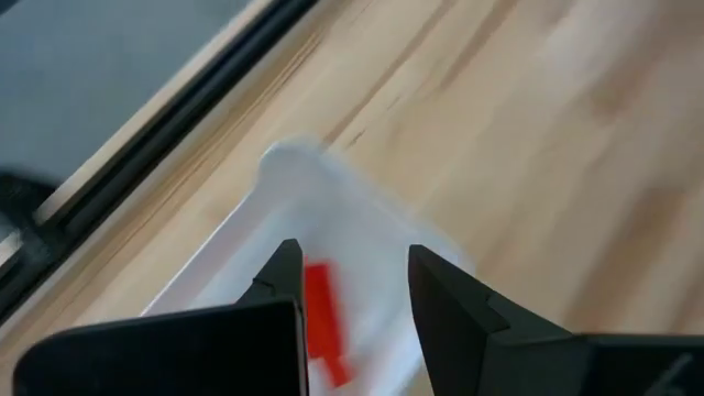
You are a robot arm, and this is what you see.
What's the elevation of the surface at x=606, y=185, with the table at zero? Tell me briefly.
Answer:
It's 0.0 inches up.
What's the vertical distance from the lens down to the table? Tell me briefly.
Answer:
The camera is at 10.7 inches.
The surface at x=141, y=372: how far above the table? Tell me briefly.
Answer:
It's 8.7 inches up.
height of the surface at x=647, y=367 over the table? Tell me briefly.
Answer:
It's 9.2 inches up.
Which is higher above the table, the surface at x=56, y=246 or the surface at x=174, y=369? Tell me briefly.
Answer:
It's the surface at x=174, y=369.
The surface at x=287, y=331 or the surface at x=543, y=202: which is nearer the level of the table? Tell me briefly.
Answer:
It's the surface at x=543, y=202.
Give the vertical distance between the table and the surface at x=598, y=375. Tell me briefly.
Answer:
Its height is 9.2 inches.
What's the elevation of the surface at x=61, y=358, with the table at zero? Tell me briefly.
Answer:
Its height is 8.8 inches.
